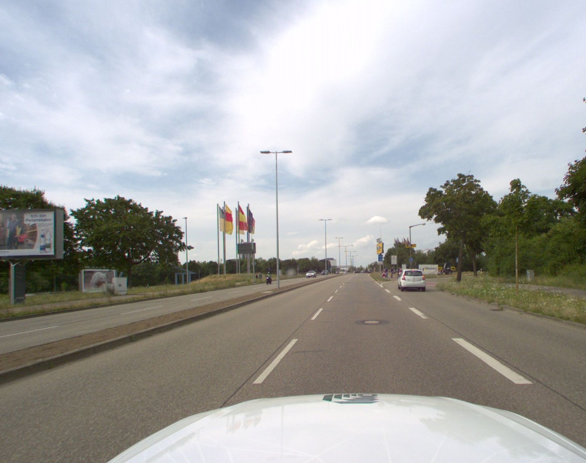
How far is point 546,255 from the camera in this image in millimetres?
26207

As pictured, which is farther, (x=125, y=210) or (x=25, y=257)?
(x=125, y=210)

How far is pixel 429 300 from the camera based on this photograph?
1539 cm

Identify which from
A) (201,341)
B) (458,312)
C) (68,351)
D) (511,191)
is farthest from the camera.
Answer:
(511,191)

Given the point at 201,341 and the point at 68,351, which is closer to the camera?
the point at 68,351

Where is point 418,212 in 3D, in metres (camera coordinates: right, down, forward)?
(10.50, -1.53, 26.57)

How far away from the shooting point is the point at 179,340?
780 centimetres

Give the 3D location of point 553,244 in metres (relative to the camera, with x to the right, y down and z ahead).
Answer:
(20.10, 0.87, 22.97)

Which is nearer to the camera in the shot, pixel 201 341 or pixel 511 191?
pixel 201 341

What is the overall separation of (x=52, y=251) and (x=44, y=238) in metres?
0.86

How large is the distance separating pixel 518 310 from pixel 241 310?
33.7ft

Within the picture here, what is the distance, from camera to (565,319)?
7719 millimetres

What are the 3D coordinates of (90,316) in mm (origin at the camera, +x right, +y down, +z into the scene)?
(-8585, 3720, 15840)

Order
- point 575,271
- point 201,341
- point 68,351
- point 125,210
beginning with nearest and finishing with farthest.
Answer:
1. point 68,351
2. point 201,341
3. point 575,271
4. point 125,210

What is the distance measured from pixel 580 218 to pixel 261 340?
16588 millimetres

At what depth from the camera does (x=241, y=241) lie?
49918 millimetres

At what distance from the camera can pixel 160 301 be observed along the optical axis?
24.1m

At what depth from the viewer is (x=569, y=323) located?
7.45m

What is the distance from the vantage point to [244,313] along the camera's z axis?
12.4 metres

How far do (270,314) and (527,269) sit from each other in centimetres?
2555

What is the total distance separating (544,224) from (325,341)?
60056 mm

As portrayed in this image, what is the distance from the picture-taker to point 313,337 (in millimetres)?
7362

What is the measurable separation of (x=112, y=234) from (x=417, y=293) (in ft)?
128
